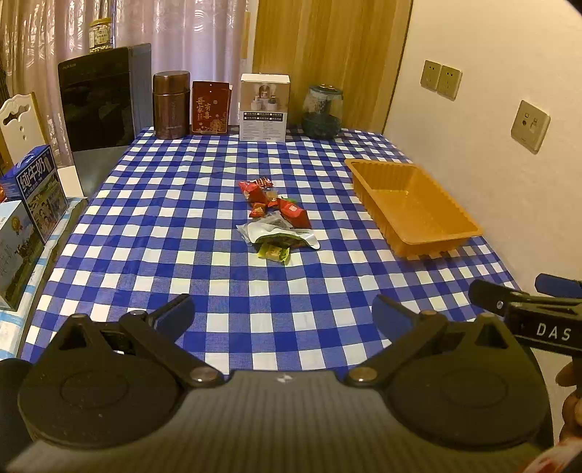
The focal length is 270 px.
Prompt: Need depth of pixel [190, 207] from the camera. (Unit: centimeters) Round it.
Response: 49 centimeters

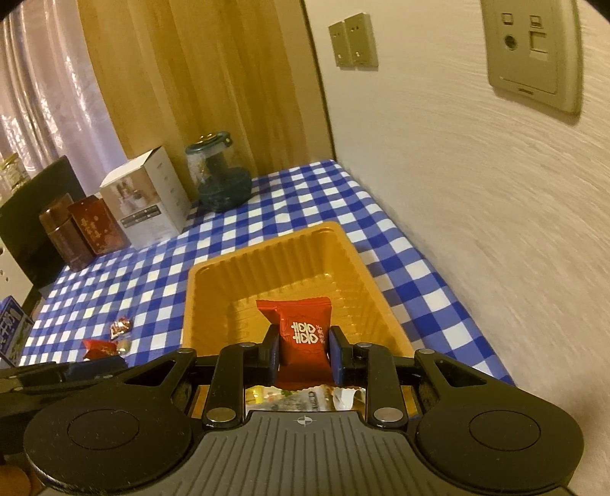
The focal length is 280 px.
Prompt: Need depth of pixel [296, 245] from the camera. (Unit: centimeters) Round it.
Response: 38 centimeters

